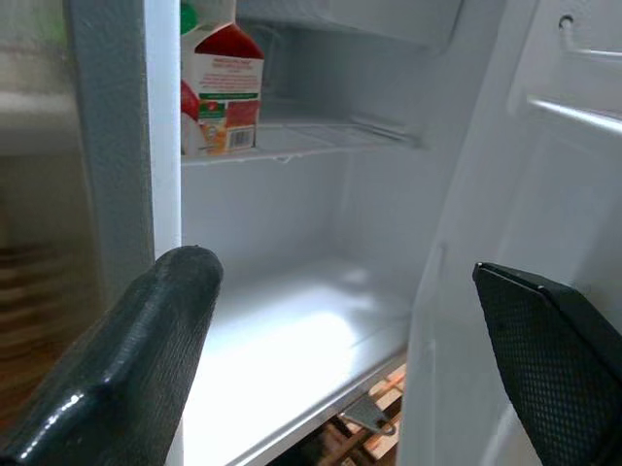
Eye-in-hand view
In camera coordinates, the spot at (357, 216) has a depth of 54.6 centimetres.
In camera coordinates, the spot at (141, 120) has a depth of 12.5 centimetres.
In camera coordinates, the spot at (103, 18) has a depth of 10.5 centimetres.
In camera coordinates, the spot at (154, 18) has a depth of 11.5 centimetres.
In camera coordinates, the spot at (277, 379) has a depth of 36.2 centimetres.
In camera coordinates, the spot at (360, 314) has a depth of 46.0 centimetres.
